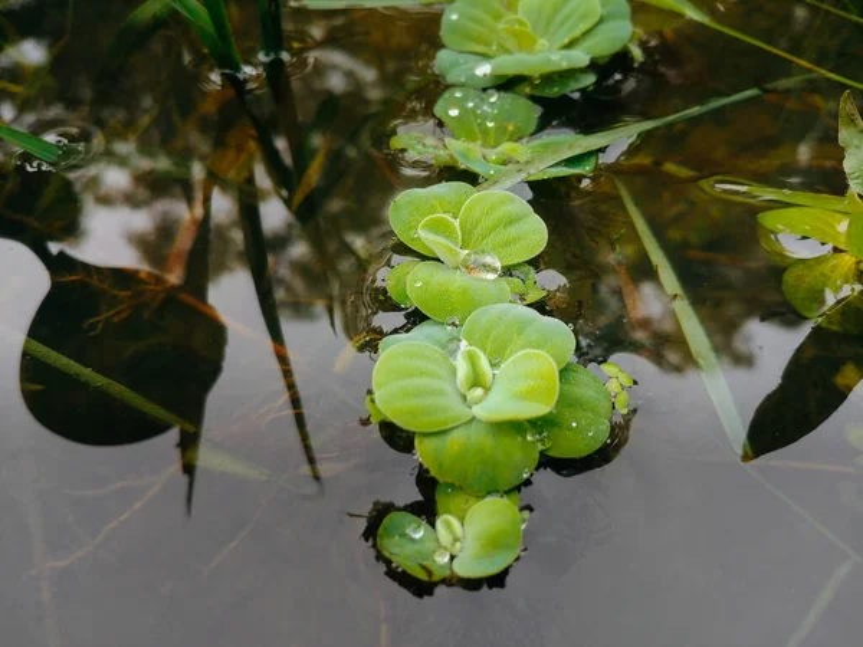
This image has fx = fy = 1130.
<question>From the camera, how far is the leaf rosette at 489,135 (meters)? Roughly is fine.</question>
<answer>0.37</answer>
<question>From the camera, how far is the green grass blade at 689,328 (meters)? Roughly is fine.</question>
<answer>0.32</answer>
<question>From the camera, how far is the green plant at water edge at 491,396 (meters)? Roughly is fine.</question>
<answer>0.28</answer>
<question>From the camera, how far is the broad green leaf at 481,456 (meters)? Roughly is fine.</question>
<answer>0.27</answer>
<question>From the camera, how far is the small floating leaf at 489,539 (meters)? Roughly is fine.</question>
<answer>0.26</answer>
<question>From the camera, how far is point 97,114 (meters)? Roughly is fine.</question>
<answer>0.38</answer>
